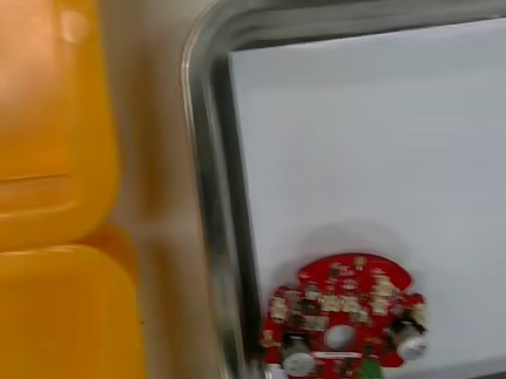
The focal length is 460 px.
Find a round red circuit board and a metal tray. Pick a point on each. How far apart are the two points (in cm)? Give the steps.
Round red circuit board: pixel (342, 316), depth: about 25.4 cm
Metal tray: pixel (213, 176), depth: about 21.7 cm
Difference across the image: about 10.4 cm
Depth difference = 25.4 - 21.7 = 3.7 cm
Straight-line distance = sqrt(difference across the image^2 + depth difference^2) = sqrt(10.4^2 + 3.7^2) = 11.0 cm
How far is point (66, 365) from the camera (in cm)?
25.4
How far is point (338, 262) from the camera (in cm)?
24.3
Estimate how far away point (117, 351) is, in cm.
18.8
